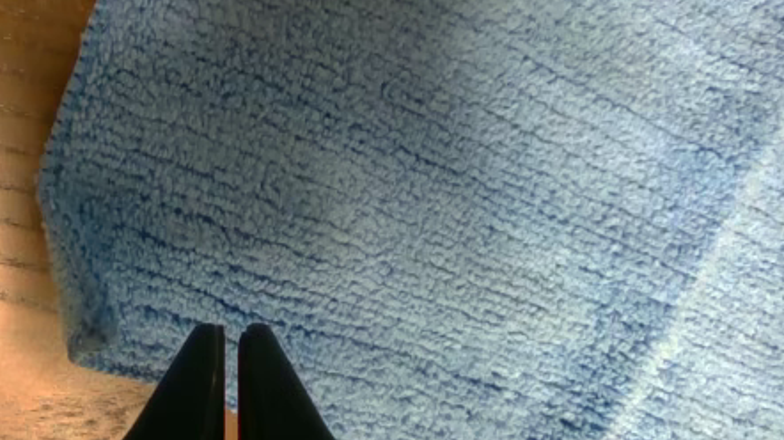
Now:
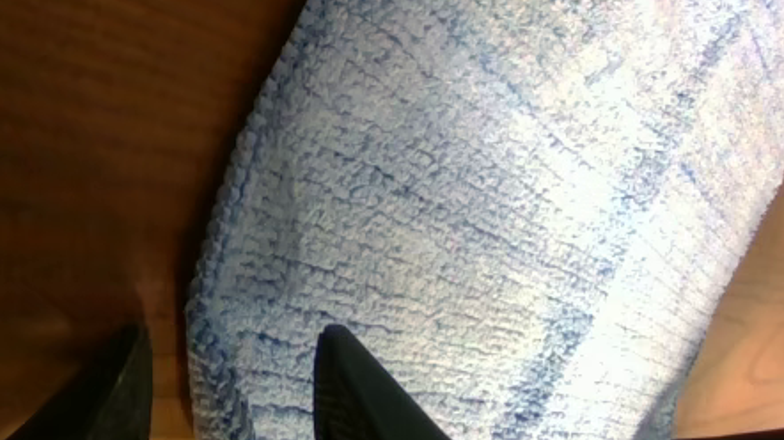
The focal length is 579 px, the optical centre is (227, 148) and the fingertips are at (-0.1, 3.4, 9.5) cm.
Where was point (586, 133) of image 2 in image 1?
[595, 61]
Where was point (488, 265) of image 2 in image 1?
[462, 211]
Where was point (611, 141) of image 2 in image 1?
[650, 74]
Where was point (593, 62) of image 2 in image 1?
out of view
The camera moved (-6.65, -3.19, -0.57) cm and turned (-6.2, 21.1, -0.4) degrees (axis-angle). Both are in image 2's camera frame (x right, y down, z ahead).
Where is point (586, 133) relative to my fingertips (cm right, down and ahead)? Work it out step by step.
Match in image 1: (595, 61)
Lens distortion: small
Corrected for the turn = (595, 61) rotated by (6.2, -21.1, 0.4) degrees = (348, 14)
Disparity in x = 348 - 586 = -238 px
Pixels from centre = 348 - 227 = 121 px
Depth = (focal length * move right - pixels from centre * move ahead) / disparity = (579 * (-6.65) - 121 * (-0.57)) / (-238) = (-3850.35 - (-68.97)) / (-238) = -3781.38 / (-238) = 15.9 cm
Right of the camera = (x - centre x) * depth / focal length = (586 - 227) * 15.9 / 579 = 9.9 cm
Down from the camera = (y - centre y) * depth / focal length = (133 - 148) * 15.9 / 579 = -0.4 cm
From the fingertips = (right, down, depth) - fingertips = (9.9, -0.4, 15.9) - (-0.1, 3.4, 9.5) = (10.0, -3.8, 6.4) cm
Would the fingertips close on that exact spot? no
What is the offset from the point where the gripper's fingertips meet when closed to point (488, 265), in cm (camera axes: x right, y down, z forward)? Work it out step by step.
Match in image 1: (462, 211)
Lens distortion: small
Corrected for the turn = (462, 211) rotated by (6.2, -21.1, 0.4) degrees = (236, 146)
Disparity in x = 236 - 488 = -252 px
Pixels from centre = 236 - 227 = 9 px
Depth = (focal length * move right - pixels from centre * move ahead) / disparity = (579 * (-6.65) - 9 * (-0.57)) / (-252) = (-3850.35 - (-5.13)) / (-252) = -3845.22 / (-252) = 15.3 cm
Right of the camera = (x - centre x) * depth / focal length = (488 - 227) * 15.3 / 579 = 6.9 cm
Down from the camera = (y - centre y) * depth / focal length = (265 - 148) * 15.3 / 579 = 3.1 cm
From the fingertips = (right, down, depth) - fingertips = (6.9, 3.1, 15.3) - (-0.1, 3.4, 9.5) = (7.0, -0.3, 5.8) cm
Would the fingertips close on that exact spot? no
